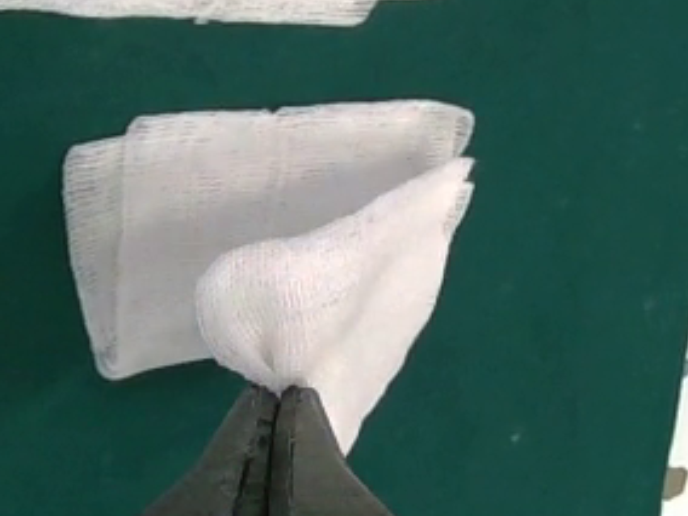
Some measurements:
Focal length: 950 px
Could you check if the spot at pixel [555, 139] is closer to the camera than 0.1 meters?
Nope.
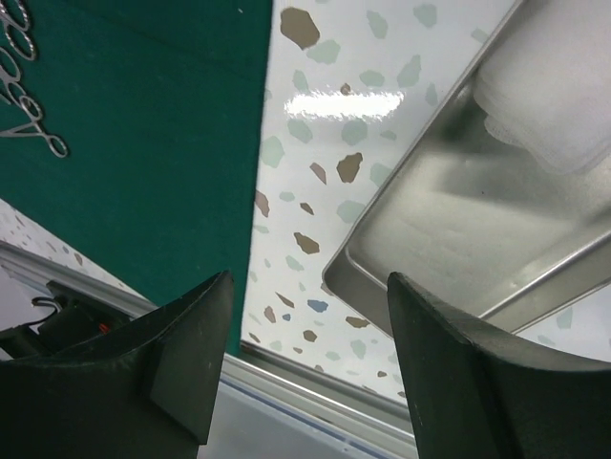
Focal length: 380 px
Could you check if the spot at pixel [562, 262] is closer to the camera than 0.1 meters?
Nope.
